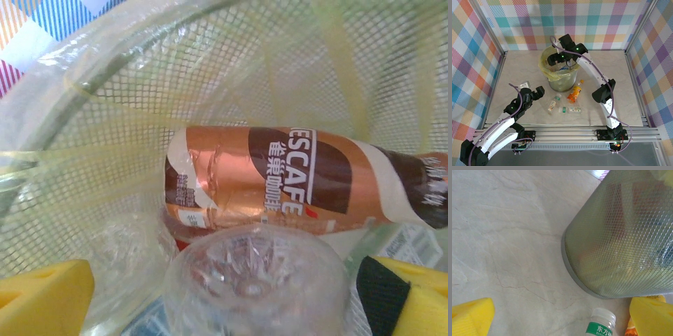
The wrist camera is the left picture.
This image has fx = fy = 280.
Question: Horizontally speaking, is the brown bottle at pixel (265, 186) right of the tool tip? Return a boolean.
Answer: true

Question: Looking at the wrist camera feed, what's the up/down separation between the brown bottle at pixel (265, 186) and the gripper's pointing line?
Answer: 9 mm up

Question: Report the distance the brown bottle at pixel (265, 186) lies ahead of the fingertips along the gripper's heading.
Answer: about 42 mm

